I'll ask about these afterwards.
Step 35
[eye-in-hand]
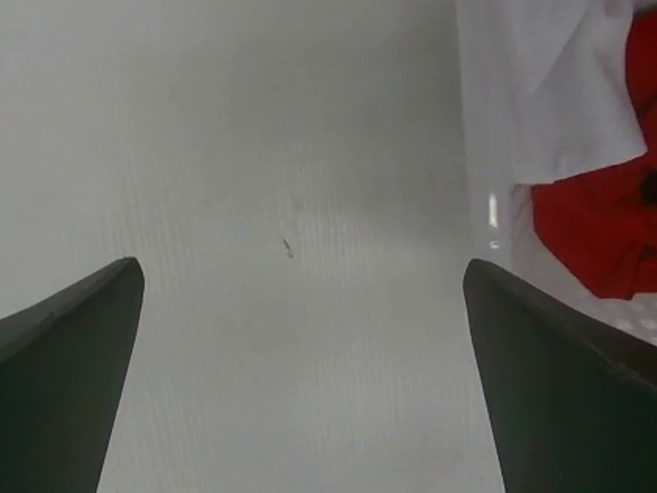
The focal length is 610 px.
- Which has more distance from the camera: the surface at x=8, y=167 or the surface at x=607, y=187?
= surface at x=8, y=167
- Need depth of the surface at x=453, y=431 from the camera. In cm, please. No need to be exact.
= 34
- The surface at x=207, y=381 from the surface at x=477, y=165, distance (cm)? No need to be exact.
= 22
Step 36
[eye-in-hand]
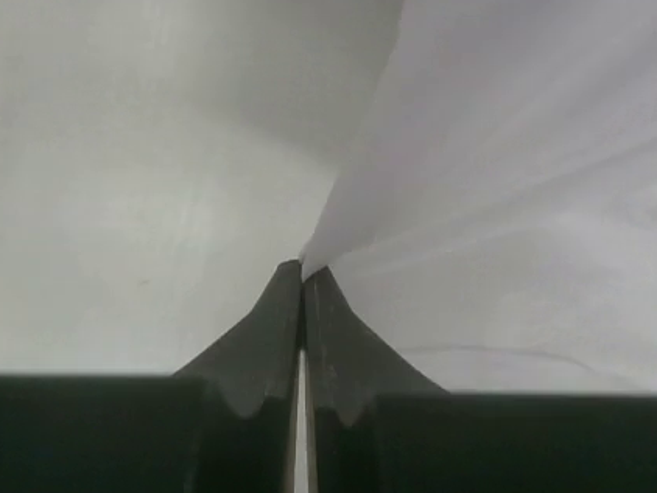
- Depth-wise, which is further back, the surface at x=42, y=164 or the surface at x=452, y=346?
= surface at x=452, y=346
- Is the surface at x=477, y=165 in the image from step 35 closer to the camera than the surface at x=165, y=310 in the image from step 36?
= yes
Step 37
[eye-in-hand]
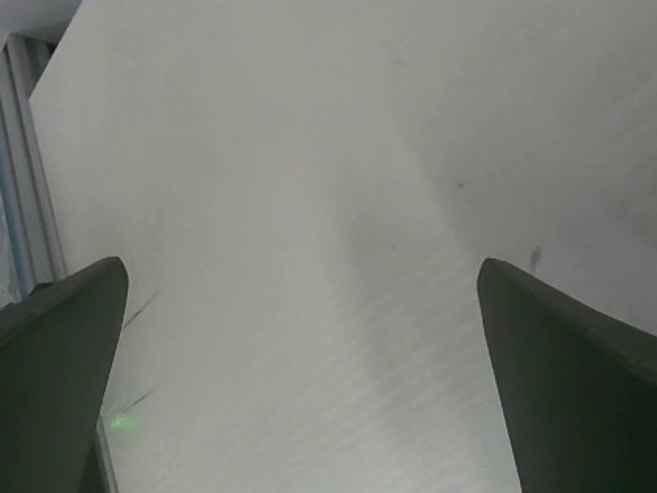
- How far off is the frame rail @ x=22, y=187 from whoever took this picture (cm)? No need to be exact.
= 43
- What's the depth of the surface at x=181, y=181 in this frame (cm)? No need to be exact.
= 30
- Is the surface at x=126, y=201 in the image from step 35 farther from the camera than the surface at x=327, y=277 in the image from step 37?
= yes
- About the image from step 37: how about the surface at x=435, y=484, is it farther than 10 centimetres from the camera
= yes
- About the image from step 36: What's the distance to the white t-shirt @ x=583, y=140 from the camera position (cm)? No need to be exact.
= 35
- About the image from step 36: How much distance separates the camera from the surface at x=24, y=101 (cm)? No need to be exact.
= 31
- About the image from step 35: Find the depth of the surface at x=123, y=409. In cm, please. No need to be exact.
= 38
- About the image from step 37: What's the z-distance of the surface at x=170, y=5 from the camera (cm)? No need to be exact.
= 30
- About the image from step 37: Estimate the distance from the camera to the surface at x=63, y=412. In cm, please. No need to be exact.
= 11
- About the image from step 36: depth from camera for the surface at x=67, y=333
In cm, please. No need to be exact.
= 37
